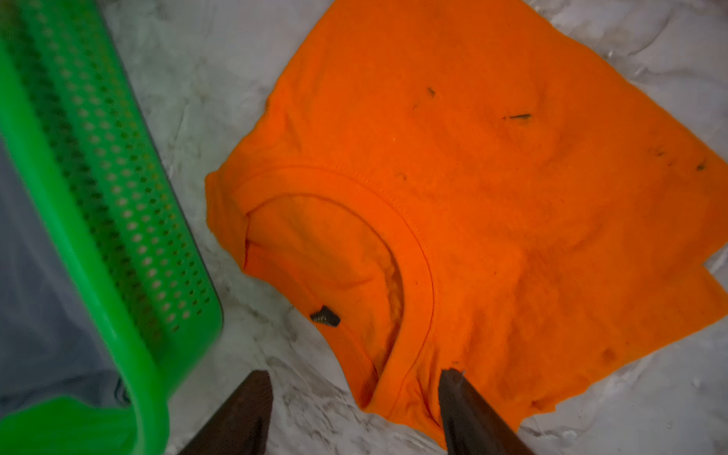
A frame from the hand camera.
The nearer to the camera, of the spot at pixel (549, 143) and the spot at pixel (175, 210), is the spot at pixel (549, 143).
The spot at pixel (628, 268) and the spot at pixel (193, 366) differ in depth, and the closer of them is the spot at pixel (628, 268).
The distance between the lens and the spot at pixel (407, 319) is 160 mm.
